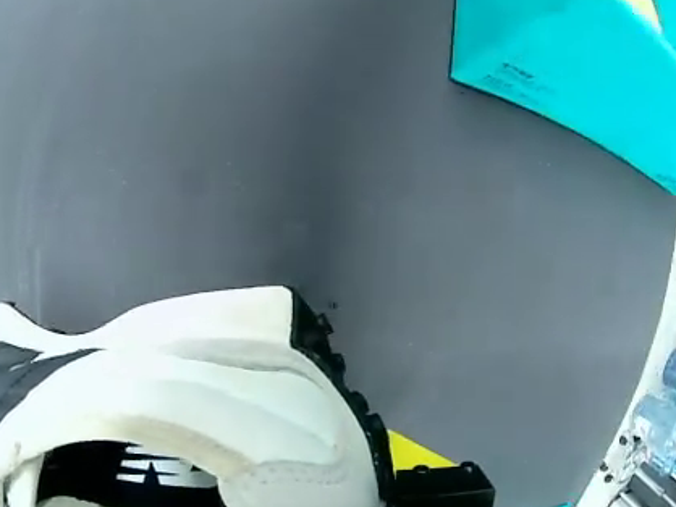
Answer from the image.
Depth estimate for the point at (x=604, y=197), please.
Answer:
22.7 cm
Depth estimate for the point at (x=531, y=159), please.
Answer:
21.5 cm
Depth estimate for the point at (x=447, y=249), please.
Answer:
21.7 cm
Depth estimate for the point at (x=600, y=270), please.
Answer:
23.6 cm
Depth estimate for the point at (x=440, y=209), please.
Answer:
21.3 cm
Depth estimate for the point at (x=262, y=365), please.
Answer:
8.8 cm
